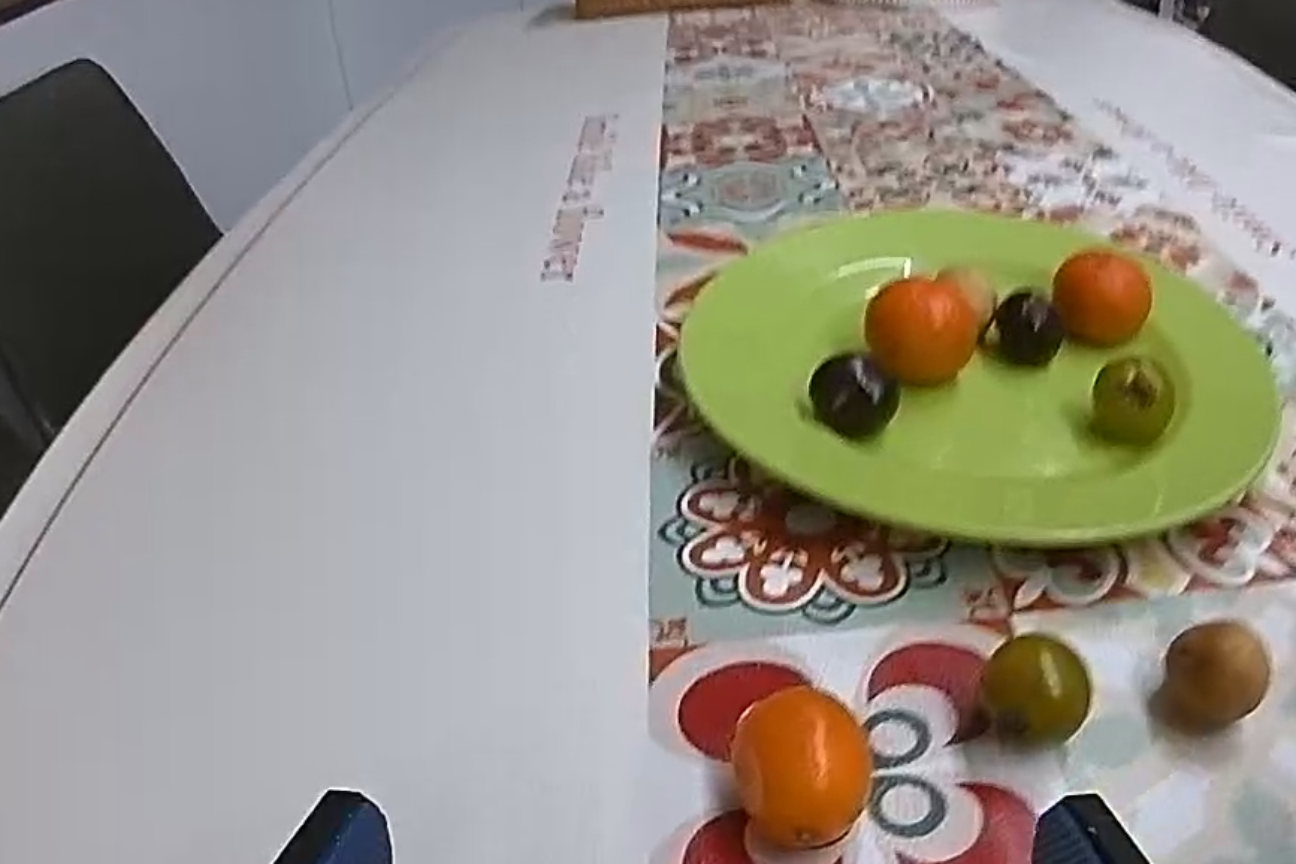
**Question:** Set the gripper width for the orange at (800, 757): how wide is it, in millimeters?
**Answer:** Roughly 30 millimeters.

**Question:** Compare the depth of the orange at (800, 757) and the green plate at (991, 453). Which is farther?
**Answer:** The green plate is the farther one.

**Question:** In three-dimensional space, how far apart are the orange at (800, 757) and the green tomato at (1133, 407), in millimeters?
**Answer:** Roughly 173 millimeters.

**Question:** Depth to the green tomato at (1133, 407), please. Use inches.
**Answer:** It's 10.9 inches away.

